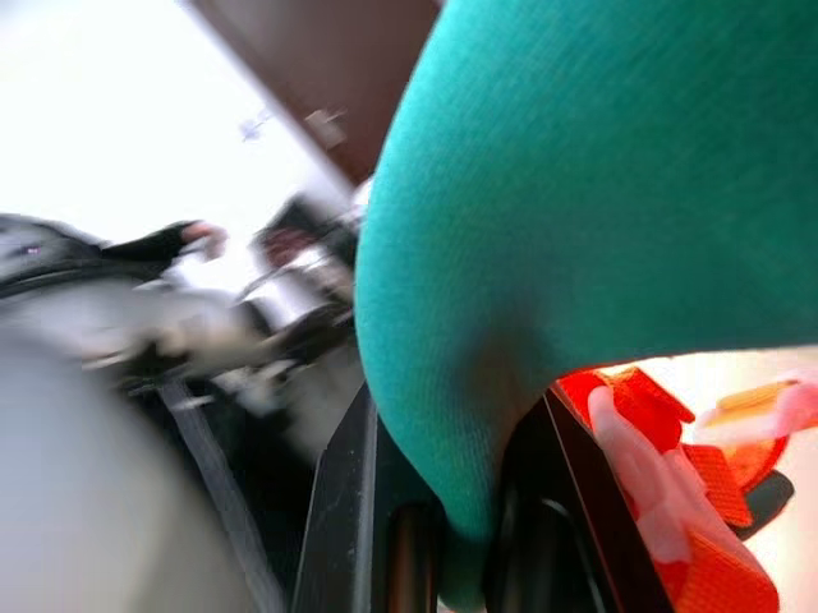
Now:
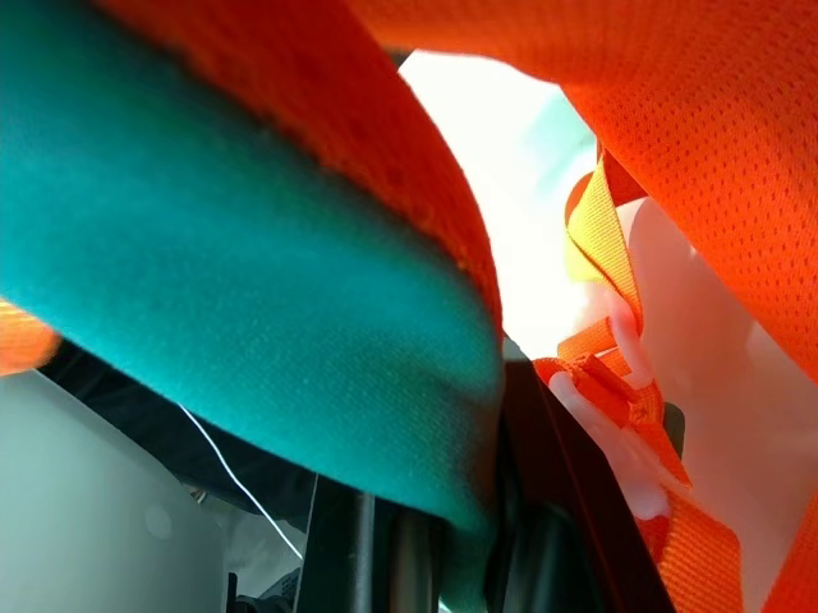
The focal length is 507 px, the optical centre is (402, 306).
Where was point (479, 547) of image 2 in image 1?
moved
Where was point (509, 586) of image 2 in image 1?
on the gripper
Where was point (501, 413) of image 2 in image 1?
on the gripper
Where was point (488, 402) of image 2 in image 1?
on the gripper
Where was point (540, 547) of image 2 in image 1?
on the gripper
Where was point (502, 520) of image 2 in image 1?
on the gripper
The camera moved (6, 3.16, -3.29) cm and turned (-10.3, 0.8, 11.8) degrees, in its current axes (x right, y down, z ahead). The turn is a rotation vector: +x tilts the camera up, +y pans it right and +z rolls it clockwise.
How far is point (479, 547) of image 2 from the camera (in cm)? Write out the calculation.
Same point in image 1: it moved, so can't triangulate
Estimated depth ≈ 6.5 cm
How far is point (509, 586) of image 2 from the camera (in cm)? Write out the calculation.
Same point in image 1: it moves with the camera, so can't triangulate
Estimated depth ≈ 6.2 cm
